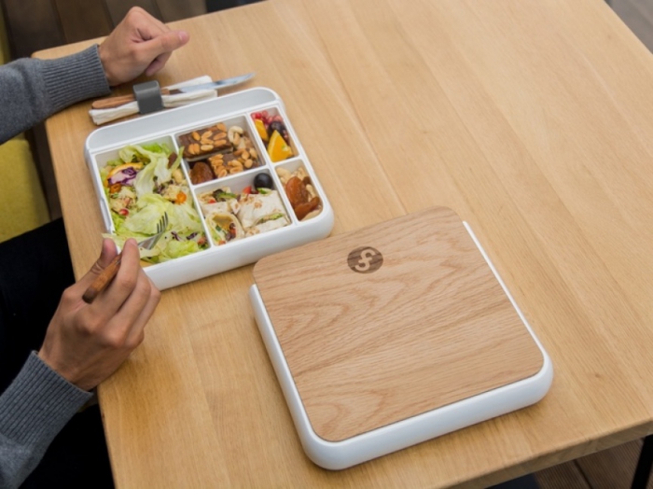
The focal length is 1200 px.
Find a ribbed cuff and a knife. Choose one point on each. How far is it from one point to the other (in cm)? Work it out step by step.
Ribbed cuff: at (75, 78), depth ~ 136.7 cm
Knife: at (171, 91), depth ~ 135.9 cm
Offset in the image plane ~ 11.1 cm
Depth offset = 136.7 - 135.9 = 0.8 cm
Total distance = sqrt(offset in the image plane**2 + depth offset**2) = sqrt(11.1**2 + 0.8**2) = 11.1 cm
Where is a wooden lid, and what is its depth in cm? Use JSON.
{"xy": [394, 322], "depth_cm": 112.2}
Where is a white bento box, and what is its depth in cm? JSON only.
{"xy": [221, 185], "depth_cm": 125.3}
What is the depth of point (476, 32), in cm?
141.9
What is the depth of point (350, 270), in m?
1.162
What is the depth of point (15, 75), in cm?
136.8
